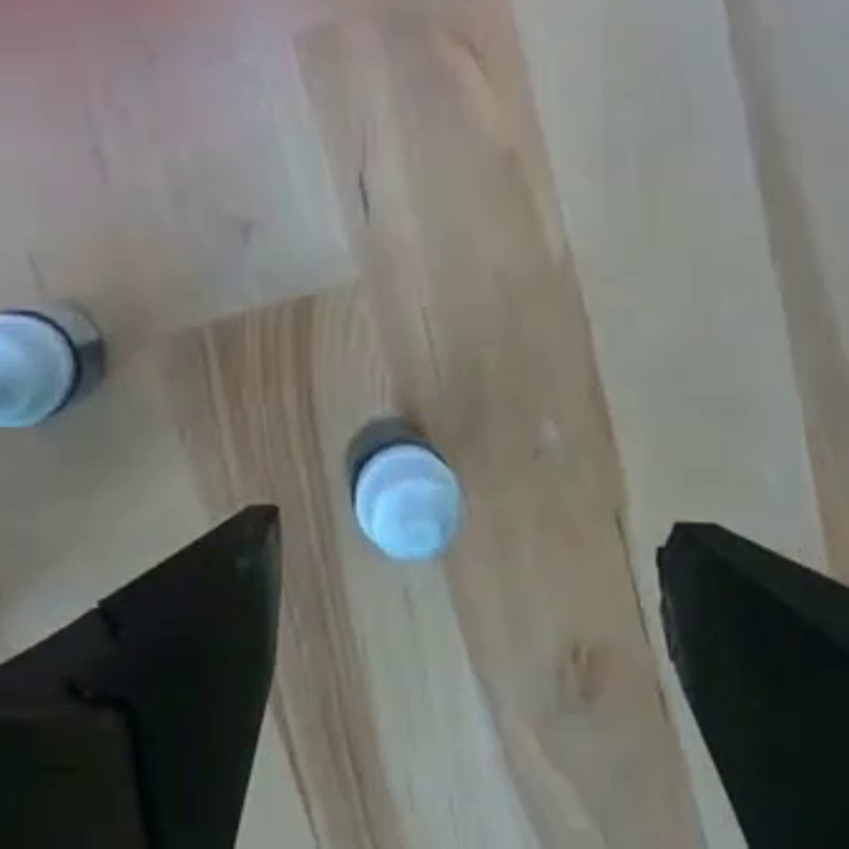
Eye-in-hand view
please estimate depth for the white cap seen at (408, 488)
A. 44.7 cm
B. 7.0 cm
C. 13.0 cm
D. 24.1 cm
C
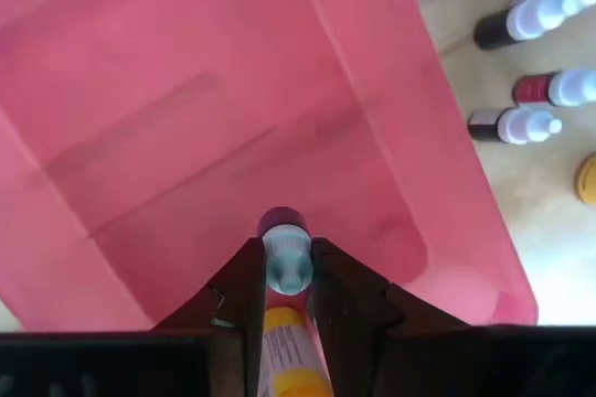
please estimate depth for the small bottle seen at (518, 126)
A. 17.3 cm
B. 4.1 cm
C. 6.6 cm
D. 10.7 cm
A
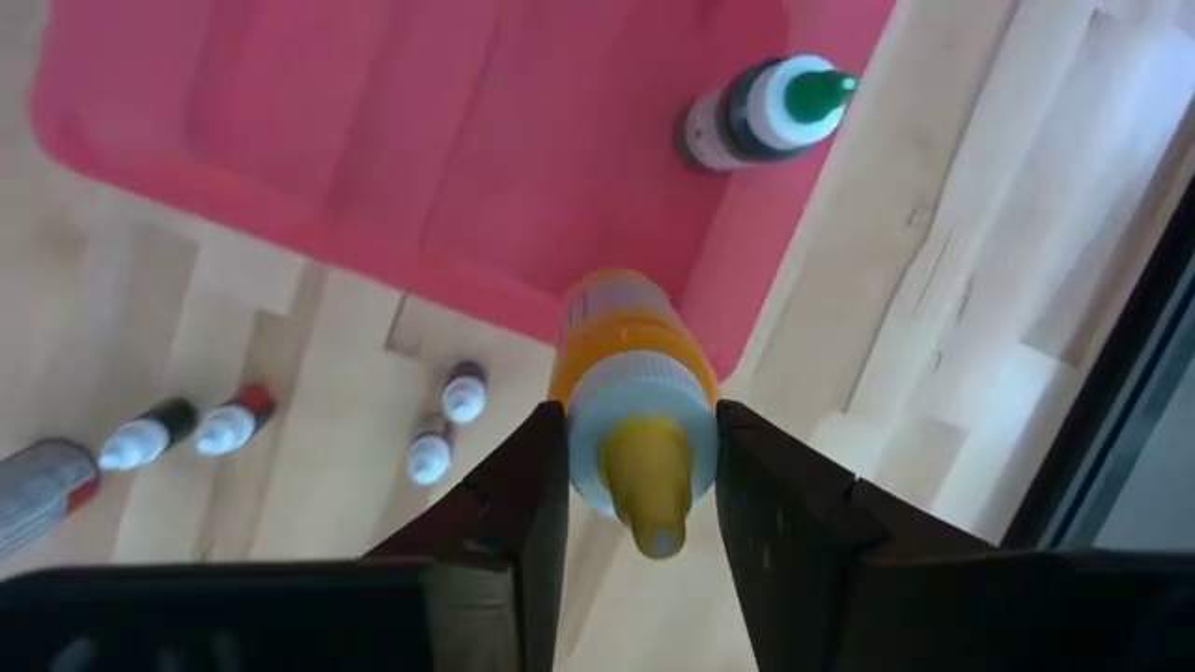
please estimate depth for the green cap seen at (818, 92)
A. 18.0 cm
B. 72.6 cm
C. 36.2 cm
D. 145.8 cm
A
